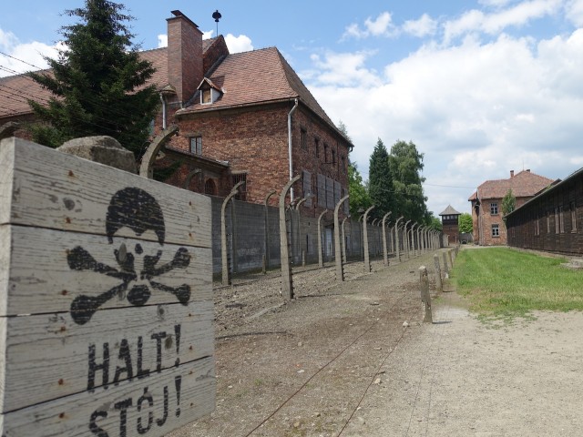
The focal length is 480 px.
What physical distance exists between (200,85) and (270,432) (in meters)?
27.0

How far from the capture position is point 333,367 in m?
5.51

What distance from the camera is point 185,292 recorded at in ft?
5.87

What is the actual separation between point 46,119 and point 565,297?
55.1ft

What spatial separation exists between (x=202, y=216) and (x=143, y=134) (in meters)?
16.4

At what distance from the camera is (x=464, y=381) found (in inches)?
189

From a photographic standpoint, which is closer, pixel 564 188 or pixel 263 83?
pixel 564 188

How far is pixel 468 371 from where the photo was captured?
5.12 metres

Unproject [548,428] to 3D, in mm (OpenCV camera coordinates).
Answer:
(1931, 1575, 3574)

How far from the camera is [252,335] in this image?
756 centimetres

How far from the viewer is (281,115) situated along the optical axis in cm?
2767

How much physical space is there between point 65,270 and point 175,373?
60 cm

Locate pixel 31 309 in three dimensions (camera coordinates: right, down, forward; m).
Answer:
(-0.65, 0.22, 1.18)

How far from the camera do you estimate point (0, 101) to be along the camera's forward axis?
3075 centimetres

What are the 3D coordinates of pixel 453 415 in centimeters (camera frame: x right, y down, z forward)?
(134, 163, 394)

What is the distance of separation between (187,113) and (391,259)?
17.2 meters

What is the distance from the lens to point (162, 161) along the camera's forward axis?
2166 cm

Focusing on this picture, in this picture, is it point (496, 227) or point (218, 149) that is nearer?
point (218, 149)

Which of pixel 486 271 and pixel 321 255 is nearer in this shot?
pixel 486 271

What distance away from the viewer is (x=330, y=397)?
4.49m

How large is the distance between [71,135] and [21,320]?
16.7 metres

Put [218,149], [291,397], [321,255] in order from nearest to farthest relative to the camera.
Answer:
[291,397] < [321,255] < [218,149]

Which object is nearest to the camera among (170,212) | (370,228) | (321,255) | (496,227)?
(170,212)
